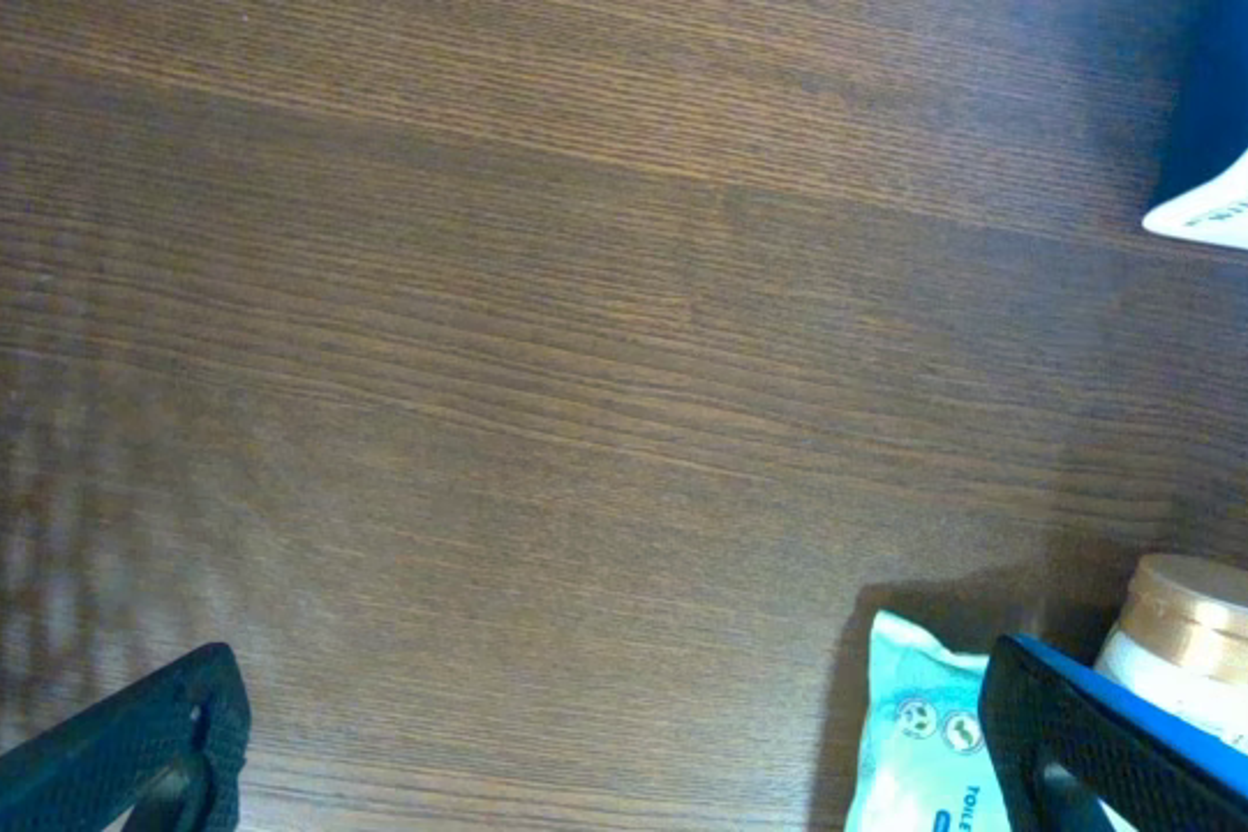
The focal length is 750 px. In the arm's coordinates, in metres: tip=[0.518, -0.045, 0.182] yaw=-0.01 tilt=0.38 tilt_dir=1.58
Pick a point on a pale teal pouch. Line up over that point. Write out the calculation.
Pale teal pouch: pixel (927, 782)
Spot straight below the gripper: (619, 466)
Offset right in the image ~ 0.113 m
Offset up in the image ~ -0.109 m
Image right, in the arm's axes = (cos(yaw), sin(yaw)) = (cos(-0.01), sin(-0.01)) = (1.000, -0.010)
Image up, in the arm's axes = (-sin(yaw), cos(yaw)) = (0.010, 1.000)
Move = offset right * image right + offset up * image up = 0.113 * (1.000, -0.010) + (-0.109) * (0.010, 1.000) = (0.112, -0.110) m
Target = tip + move = (0.518, -0.045) + (0.112, -0.110) = (0.630, -0.155) m
Distance to move = sqrt(0.112**2 + (-0.110)**2) = 0.157 m
Lined up already (within 0.02 m)? 0.157 >= 0.02, so no
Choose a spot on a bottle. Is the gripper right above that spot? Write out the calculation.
Bottle: pixel (1209, 636)
Spot straight below the gripper: (619, 466)
Offset right in the image ~ 0.193 m
Offset up in the image ~ -0.046 m
Image right, in the arm's axes = (cos(yaw), sin(yaw)) = (cos(-0.01), sin(-0.01)) = (1.000, -0.010)
Image up, in the arm's axes = (-sin(yaw), cos(yaw)) = (0.010, 1.000)
Move = offset right * image right + offset up * image up = 0.193 * (1.000, -0.010) + (-0.046) * (0.010, 1.000) = (0.193, -0.048) m
Target = tip + move = (0.518, -0.045) + (0.193, -0.048) = (0.711, -0.093) m
Distance to move = sqrt(0.193**2 + (-0.048)**2) = 0.199 m
Lined up (within 0.02 m)? 0.199 >= 0.02, so no
